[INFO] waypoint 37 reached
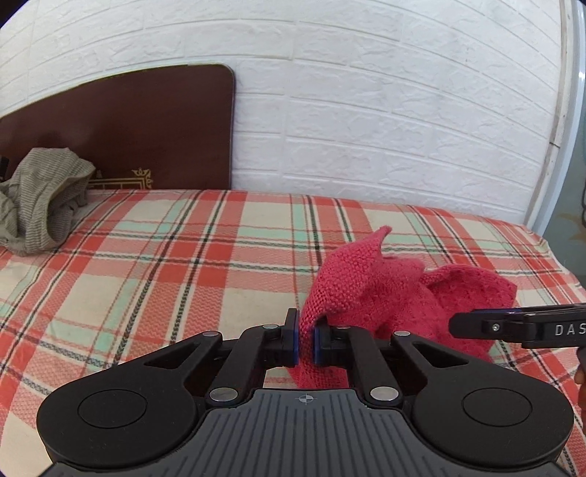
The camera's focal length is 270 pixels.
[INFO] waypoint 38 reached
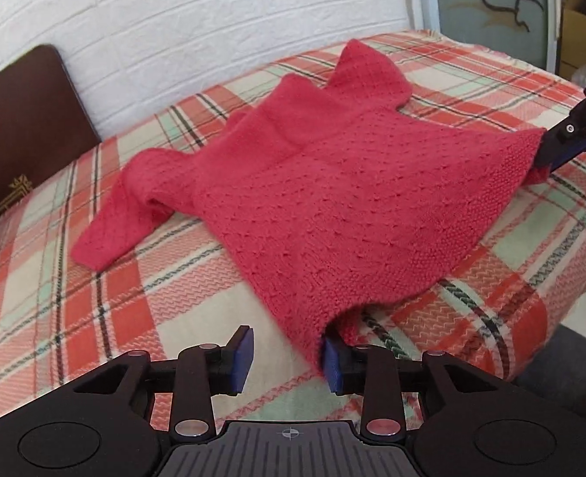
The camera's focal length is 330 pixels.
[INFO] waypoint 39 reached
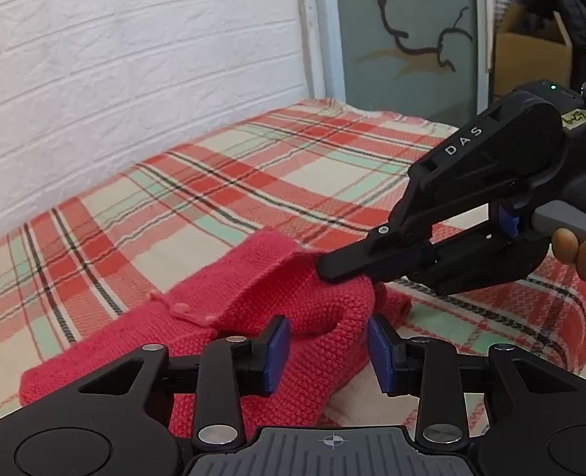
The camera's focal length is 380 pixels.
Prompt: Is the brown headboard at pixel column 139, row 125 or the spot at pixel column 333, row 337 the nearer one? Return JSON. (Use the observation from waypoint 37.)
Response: {"value": "spot at pixel column 333, row 337"}

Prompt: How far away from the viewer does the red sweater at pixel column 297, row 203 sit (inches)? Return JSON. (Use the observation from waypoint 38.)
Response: {"value_in": 9.1}

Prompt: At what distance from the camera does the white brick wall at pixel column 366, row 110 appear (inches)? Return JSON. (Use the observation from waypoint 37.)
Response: {"value_in": 18.2}

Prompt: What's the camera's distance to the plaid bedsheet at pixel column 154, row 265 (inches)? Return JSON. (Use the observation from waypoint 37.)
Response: {"value_in": 11.9}

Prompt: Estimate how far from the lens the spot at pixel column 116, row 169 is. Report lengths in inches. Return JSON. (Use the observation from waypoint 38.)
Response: {"value_in": 15.8}

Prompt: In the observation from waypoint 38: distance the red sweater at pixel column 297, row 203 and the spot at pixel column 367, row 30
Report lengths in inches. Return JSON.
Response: {"value_in": 26.3}

